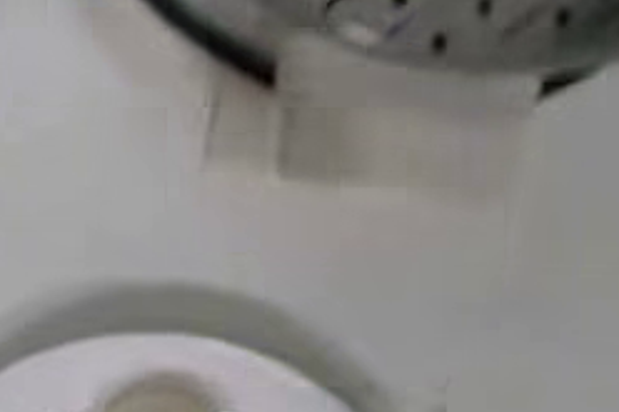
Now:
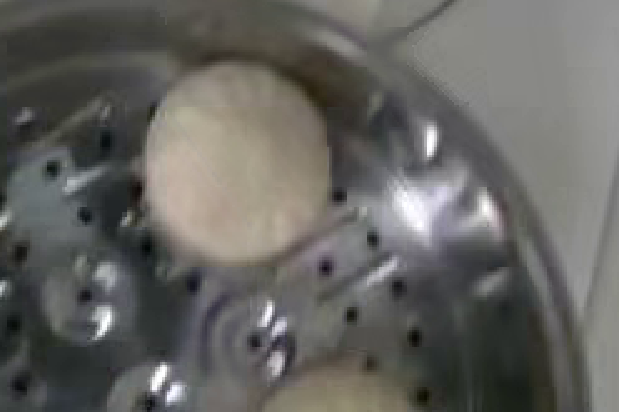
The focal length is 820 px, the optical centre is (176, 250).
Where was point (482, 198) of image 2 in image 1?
out of view
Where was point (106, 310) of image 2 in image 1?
out of view
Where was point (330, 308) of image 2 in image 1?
out of view
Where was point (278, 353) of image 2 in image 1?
out of view
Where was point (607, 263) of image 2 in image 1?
out of view
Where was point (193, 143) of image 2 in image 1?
out of view
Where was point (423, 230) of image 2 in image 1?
out of view
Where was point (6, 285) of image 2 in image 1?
out of view
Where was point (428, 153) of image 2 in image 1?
out of view
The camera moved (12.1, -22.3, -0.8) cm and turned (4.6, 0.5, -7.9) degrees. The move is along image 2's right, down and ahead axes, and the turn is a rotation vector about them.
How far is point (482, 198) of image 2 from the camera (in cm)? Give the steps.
Match in image 1: out of view, so can't triangulate
Estimated depth ≈ 30.1 cm
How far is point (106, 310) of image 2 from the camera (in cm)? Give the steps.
Match in image 1: out of view, so can't triangulate
Estimated depth ≈ 33.5 cm
